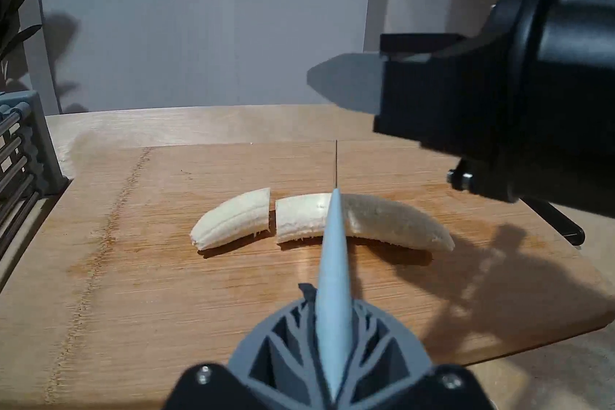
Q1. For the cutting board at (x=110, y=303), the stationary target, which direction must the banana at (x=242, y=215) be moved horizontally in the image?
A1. left

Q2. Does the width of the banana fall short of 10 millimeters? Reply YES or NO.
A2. NO

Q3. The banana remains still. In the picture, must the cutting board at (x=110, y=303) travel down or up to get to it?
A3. up

